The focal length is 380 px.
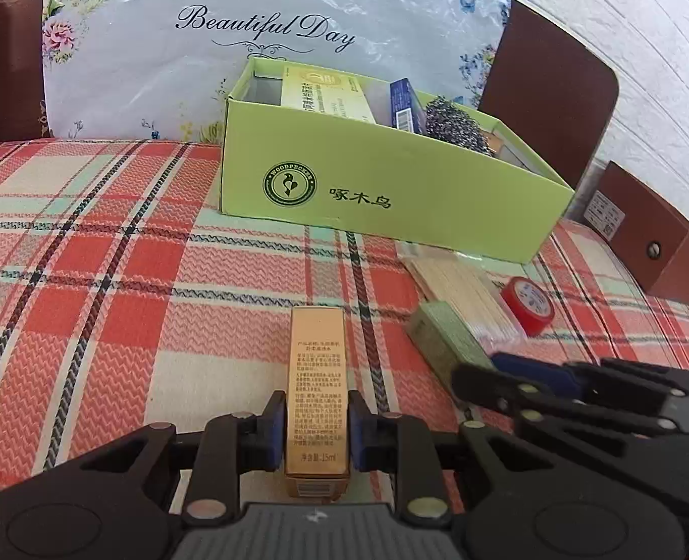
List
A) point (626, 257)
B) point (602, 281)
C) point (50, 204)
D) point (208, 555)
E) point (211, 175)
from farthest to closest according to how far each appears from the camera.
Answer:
point (626, 257) > point (602, 281) > point (211, 175) > point (50, 204) > point (208, 555)

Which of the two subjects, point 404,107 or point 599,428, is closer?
point 599,428

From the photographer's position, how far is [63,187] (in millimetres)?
238

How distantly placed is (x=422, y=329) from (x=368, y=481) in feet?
0.30

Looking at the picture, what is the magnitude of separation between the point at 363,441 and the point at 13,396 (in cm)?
16.3

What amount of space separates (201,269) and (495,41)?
38.0 cm

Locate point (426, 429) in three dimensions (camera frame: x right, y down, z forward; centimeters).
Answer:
(2.2, 3.9, 9.2)

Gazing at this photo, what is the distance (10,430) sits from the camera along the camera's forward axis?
0.11 metres

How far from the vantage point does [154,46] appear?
28.4 cm

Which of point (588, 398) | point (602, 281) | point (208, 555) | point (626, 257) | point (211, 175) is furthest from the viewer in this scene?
point (626, 257)

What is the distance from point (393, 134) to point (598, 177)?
1.507 feet

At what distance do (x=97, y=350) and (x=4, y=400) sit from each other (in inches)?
2.31

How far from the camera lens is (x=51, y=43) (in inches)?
9.44

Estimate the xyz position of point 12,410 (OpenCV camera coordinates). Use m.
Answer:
(-0.153, 0.058, 0.114)

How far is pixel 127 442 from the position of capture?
7.8 centimetres

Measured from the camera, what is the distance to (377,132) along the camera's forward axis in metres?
0.23

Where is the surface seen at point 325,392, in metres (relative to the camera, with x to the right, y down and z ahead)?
(-0.007, 0.040, 0.130)

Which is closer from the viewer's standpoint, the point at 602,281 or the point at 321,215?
the point at 321,215

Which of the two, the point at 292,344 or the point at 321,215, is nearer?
the point at 292,344

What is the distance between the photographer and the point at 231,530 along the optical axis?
1.98 inches

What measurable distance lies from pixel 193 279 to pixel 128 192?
0.11 m

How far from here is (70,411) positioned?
0.13m

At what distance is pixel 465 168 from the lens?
0.820 ft
